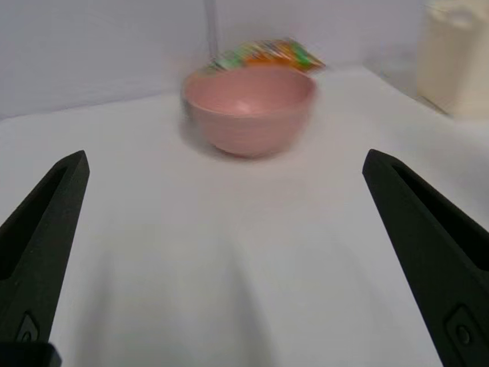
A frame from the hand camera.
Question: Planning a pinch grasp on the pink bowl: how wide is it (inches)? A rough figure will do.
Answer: 5 inches

